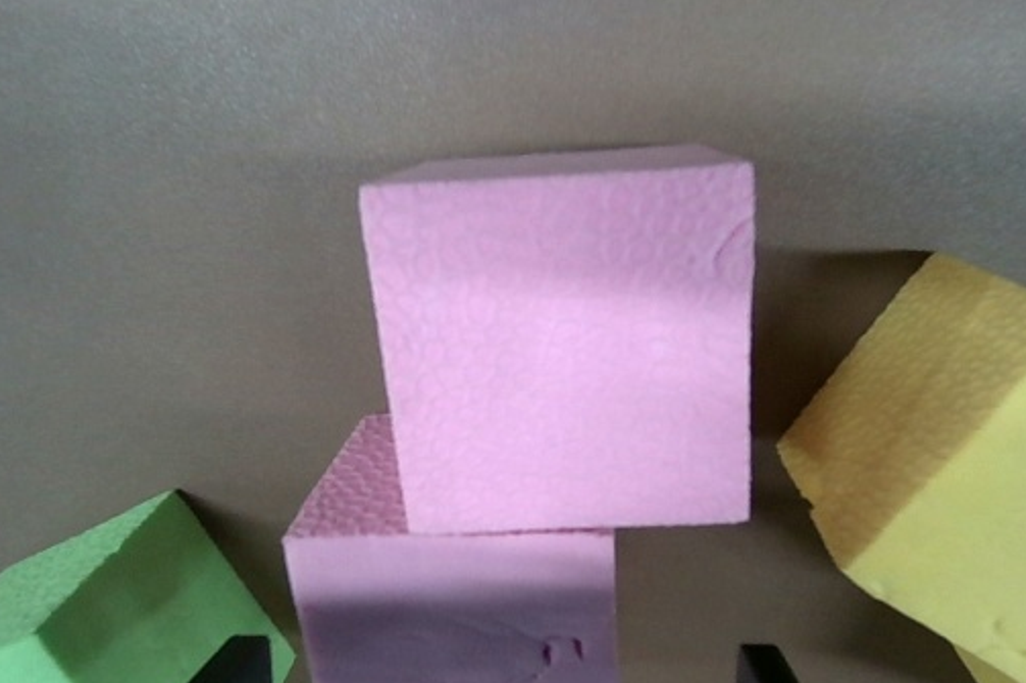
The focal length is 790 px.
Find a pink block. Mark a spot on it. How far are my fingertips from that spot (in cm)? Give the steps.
Where the fingertips would meet: pixel (505, 682), depth ≈ 16.4 cm
Pink block: pixel (457, 669), depth ≈ 15.1 cm
Ahead = object depth − fingertip depth = 15.1 − 16.4 = -1.3 cm
Right of the fingertips ≈ -0.8 cm
Down from the fingertips ≈ -0.8 cm
Distance = √(ahead² + right² + down²) = √((-1.3)² + (-0.8)² + (-0.8)²) = 1.7 cm
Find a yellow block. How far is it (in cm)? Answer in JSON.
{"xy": [1008, 467], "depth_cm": 13.2}
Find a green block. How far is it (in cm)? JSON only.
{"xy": [62, 631], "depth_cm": 16.2}
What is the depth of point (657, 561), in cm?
21.0
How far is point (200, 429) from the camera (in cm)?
20.3
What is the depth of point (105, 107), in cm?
17.7
